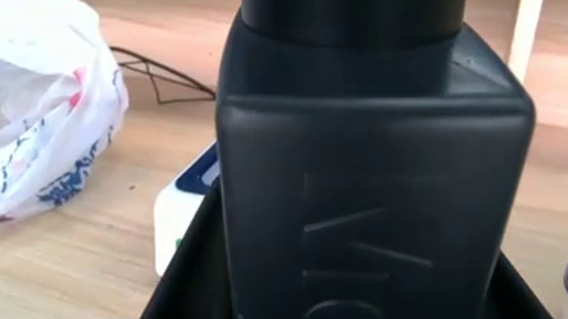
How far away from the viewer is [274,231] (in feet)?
0.206

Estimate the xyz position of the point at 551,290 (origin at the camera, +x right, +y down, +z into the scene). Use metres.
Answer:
(0.154, 0.076, 0.277)

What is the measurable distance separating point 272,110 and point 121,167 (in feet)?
1.383

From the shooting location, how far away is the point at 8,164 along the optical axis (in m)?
0.345

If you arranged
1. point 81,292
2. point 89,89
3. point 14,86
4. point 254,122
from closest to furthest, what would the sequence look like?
point 254,122, point 81,292, point 89,89, point 14,86

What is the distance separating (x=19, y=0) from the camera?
19.88 inches

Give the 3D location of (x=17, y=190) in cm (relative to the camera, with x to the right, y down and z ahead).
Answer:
(-18.0, 2.1, 33.6)

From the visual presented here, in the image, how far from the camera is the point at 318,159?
0.058 meters

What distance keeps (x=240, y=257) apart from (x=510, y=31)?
1.639ft

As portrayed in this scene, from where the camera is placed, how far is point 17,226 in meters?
0.352

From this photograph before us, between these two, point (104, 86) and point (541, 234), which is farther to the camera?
point (104, 86)

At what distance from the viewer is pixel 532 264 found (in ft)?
0.983

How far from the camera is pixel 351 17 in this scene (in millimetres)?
63

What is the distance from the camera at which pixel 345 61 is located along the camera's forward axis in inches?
2.46

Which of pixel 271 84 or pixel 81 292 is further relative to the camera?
pixel 81 292

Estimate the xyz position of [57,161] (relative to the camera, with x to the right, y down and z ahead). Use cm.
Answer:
(-16.6, 0.2, 36.7)

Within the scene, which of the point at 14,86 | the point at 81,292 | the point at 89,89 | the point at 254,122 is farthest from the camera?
the point at 14,86

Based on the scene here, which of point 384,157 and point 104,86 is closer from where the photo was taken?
point 384,157

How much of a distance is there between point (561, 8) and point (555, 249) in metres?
0.259

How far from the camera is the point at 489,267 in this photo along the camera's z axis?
0.065 meters

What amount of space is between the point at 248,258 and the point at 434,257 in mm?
24

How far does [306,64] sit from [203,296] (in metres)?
0.046

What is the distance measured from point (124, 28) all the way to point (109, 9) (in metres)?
0.031
